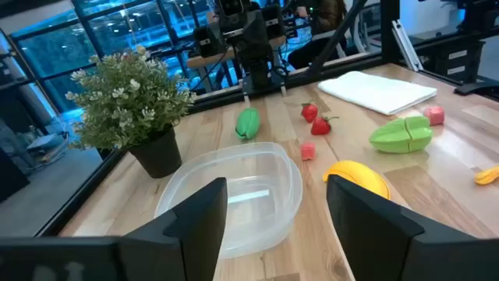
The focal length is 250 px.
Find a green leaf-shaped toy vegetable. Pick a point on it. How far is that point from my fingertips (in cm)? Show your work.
Where the fingertips would meet: at (275, 187), depth ≈ 11.0 cm
Green leaf-shaped toy vegetable: at (248, 119), depth ≈ 51.0 cm
Ahead = object depth - fingertip depth = 51.0 - 11.0 = 40.0 cm
Right of the fingertips ≈ -1.7 cm
Down from the fingertips ≈ -6.6 cm
Total distance = √(ahead² + right² + down²) = √(40.0² + (-1.7)² + (-6.6)²) = 40.6 cm
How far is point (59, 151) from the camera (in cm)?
376.5
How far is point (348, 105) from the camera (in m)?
0.530
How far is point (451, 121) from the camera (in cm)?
38.6
